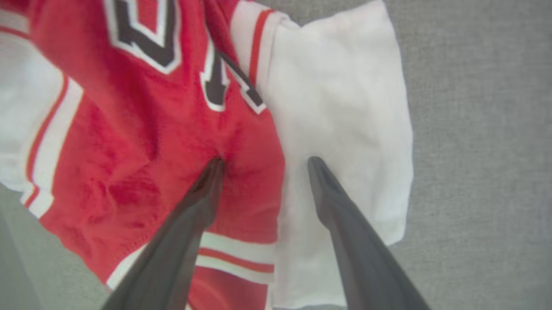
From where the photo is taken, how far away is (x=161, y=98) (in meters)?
0.093

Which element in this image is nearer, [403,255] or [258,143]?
[258,143]

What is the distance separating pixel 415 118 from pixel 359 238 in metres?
0.074

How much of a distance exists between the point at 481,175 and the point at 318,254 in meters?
0.095

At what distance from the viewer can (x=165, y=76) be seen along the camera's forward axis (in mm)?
89

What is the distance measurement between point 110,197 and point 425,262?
18.0 cm

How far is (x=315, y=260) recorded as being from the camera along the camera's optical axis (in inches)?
4.34

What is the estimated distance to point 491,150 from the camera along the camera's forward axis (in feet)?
0.339

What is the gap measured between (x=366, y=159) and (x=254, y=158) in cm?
5.3

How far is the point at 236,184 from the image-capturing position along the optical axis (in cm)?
10.3

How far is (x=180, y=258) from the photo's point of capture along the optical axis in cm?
6.2

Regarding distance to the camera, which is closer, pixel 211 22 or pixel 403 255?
pixel 211 22

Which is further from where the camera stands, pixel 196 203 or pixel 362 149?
pixel 362 149

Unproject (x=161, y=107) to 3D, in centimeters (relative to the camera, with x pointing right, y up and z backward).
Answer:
(-5.2, 1.9, -9.6)

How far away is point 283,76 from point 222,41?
29 millimetres

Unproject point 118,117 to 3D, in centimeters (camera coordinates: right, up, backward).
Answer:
(-6.7, 1.4, -9.0)

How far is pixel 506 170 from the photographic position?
0.342ft

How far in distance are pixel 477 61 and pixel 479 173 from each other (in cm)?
5.7

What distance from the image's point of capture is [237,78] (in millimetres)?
89

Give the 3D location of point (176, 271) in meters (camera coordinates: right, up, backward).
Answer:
(-0.028, -0.035, -0.059)

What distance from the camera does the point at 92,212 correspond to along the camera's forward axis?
117mm
